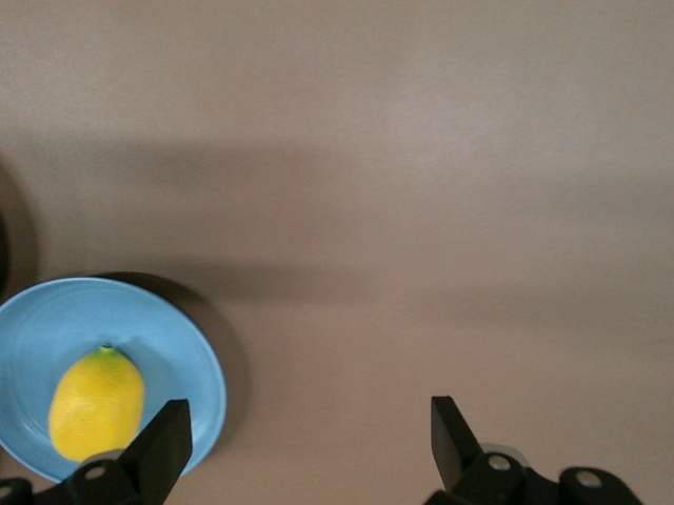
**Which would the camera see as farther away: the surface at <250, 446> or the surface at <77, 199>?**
surface at <250, 446>

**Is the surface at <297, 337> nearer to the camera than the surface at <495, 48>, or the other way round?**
surface at <495, 48>

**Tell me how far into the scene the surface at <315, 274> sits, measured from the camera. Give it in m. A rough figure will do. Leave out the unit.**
0.33

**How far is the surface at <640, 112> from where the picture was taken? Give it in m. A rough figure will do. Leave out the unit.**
0.31

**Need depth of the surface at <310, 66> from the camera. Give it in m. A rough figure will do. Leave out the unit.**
0.29

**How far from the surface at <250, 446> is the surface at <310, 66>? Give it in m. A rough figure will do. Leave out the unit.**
0.33

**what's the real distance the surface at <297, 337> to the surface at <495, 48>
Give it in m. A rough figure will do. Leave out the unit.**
0.27

